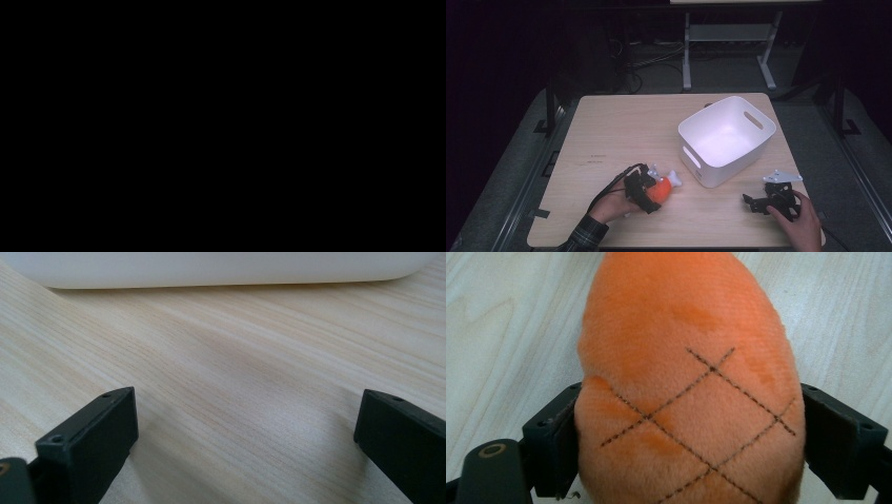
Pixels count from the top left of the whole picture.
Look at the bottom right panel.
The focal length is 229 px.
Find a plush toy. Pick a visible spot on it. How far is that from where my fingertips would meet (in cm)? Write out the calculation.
Where the fingertips would meet: pixel (688, 393), depth ≈ 11.4 cm
Plush toy: pixel (688, 382), depth ≈ 5.4 cm
Forward = object depth - fingertip depth = 5.4 - 11.4 = -6.0 cm
Right of the fingertips ≈ -0.5 cm
Down from the fingertips ≈ -0.6 cm
Total distance = sqrt(forward^2 + right^2 + down^2) = sqrt((-6.0)^2 + (-0.5)^2 + (-0.6)^2) = 6.1 cm
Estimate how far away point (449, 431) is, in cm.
10.5
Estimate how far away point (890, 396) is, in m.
0.111
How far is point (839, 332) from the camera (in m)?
0.113
